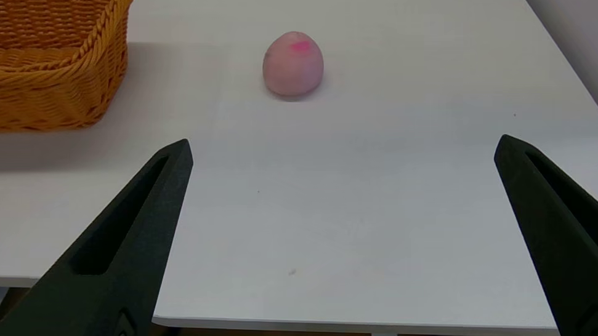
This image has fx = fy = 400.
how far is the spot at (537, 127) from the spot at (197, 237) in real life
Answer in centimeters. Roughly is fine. Somewhere around 37 cm.
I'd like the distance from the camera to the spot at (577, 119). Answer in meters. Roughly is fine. 0.44 m from the camera.
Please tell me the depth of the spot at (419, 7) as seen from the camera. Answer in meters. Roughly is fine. Close to 0.58 m.
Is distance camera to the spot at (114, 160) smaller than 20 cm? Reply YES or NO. NO.
